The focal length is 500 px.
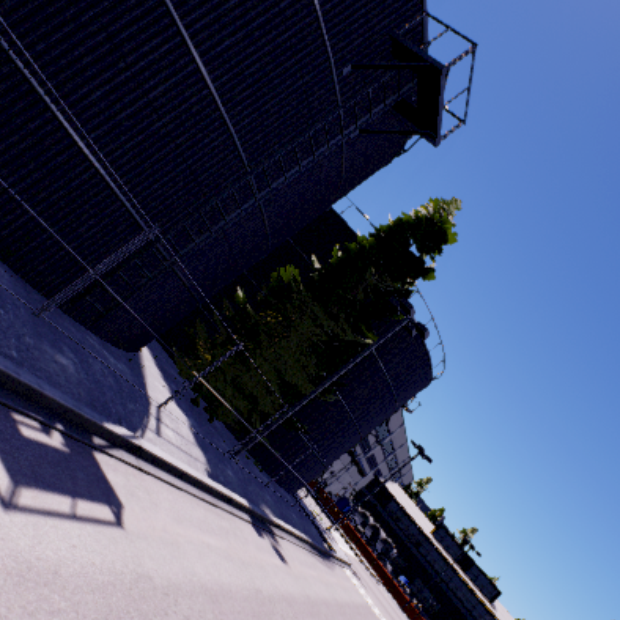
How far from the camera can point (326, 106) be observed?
14.4 meters

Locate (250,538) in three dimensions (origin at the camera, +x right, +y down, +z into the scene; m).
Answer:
(-1.68, 6.56, 13.55)

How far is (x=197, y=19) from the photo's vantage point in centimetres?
1155

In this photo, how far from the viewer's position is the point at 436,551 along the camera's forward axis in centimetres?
5851

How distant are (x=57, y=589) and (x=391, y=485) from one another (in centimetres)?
6915

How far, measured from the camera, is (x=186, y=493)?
11264 mm

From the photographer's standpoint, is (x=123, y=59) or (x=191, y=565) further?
(x=123, y=59)

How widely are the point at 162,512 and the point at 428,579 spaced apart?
58.7m

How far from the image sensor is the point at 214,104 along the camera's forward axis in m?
12.5

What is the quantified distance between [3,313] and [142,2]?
6.68 m

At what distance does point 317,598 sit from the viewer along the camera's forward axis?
1555 centimetres

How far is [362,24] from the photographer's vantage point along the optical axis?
1358 centimetres

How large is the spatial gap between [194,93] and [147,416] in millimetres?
7932

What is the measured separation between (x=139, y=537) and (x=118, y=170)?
820 cm

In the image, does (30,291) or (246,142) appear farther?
(246,142)

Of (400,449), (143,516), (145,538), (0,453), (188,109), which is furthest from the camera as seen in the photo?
(400,449)

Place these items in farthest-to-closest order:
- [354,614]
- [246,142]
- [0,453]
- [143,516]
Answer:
[354,614] → [246,142] → [143,516] → [0,453]

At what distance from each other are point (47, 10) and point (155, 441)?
9.22 m

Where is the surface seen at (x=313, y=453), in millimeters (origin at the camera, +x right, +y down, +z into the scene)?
(252, 8938, 29809)

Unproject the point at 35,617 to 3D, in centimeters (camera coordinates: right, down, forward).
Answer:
(-246, 276, 419)

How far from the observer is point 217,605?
795cm

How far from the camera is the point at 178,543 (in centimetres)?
849

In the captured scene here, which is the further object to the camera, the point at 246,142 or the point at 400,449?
the point at 400,449
